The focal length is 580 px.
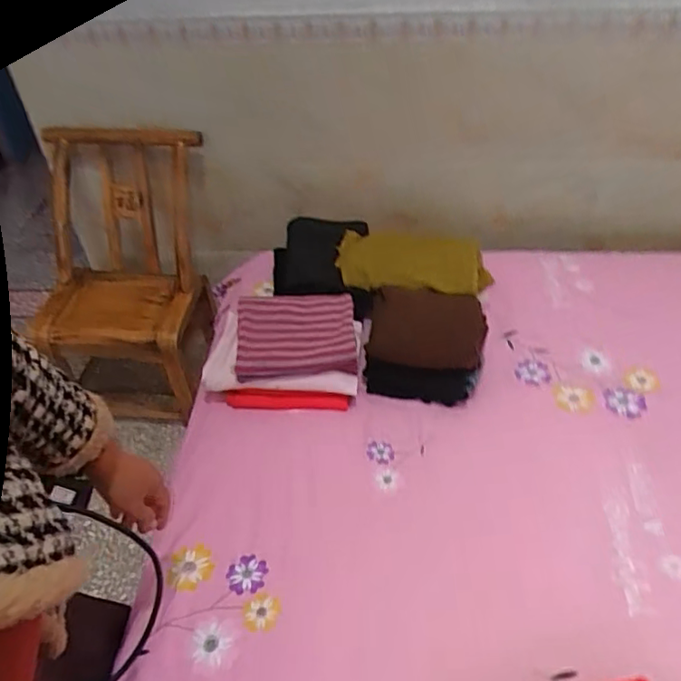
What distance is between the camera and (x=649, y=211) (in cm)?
154.2

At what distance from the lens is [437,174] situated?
4.948 ft

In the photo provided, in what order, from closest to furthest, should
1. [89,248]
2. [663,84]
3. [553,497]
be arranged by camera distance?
[553,497]
[663,84]
[89,248]

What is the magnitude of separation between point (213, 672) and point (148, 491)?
26.4 cm

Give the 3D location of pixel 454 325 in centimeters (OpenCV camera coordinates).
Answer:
(19.9, -2.6, 102.0)

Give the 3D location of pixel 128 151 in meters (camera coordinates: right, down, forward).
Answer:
(-0.514, -0.457, 1.407)

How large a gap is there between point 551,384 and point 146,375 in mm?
1151

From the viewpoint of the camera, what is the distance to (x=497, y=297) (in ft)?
3.775

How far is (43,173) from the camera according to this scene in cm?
208.6

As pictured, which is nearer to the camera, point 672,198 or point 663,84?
point 663,84

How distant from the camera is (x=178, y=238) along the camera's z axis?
1.613 m

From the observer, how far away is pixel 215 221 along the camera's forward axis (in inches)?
62.45

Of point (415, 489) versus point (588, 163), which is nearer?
point (415, 489)

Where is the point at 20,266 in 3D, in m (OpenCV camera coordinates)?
(-1.033, -0.238, 1.874)

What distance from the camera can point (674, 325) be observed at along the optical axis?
111.2 centimetres

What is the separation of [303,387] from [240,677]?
0.438 meters

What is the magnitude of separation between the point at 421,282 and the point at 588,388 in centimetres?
35.2

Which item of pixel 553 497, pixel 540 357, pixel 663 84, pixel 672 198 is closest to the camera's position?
pixel 553 497

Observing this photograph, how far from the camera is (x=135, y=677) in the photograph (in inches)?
28.77

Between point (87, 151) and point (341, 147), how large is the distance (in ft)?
2.042

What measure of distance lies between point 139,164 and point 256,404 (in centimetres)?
80.0

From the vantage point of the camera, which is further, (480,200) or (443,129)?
(480,200)

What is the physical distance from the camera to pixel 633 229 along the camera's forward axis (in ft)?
5.174
